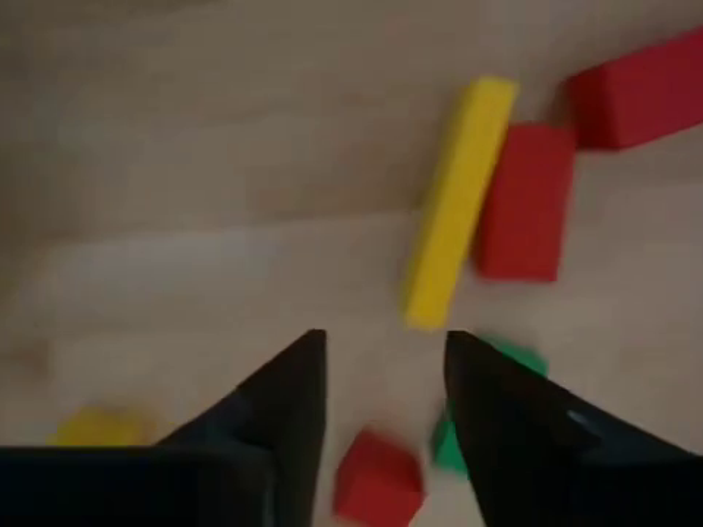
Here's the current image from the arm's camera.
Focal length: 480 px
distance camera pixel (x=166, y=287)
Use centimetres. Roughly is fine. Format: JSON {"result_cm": 21}
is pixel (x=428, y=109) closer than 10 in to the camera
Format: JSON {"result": true}
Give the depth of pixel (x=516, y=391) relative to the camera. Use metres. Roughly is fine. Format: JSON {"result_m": 0.07}
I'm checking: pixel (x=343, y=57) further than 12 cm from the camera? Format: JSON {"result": true}
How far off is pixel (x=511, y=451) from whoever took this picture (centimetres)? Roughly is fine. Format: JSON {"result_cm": 7}
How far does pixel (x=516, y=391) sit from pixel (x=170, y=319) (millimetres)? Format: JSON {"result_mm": 174}
